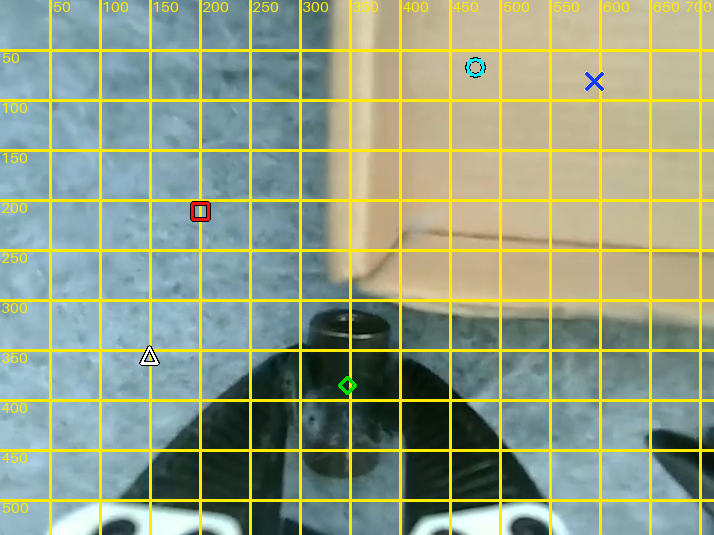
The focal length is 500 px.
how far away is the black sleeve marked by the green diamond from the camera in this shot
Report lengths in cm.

10.1

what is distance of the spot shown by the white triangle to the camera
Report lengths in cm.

11.6

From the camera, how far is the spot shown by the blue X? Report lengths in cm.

9.0

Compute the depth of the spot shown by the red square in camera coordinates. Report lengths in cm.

10.6

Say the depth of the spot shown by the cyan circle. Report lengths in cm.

9.1

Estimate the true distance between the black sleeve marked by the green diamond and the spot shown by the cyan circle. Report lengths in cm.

6.5

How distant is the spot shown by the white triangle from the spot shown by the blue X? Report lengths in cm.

10.9

